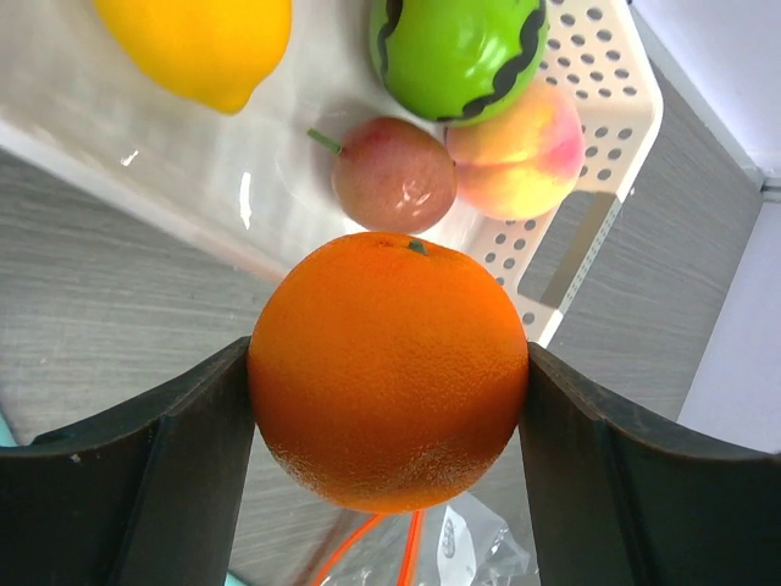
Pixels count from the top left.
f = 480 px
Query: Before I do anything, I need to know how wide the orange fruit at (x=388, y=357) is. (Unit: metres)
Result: 0.069 metres
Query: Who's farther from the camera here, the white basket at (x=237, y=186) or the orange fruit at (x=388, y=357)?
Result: the white basket
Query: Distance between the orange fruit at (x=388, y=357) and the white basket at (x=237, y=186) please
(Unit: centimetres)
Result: 16.1 centimetres
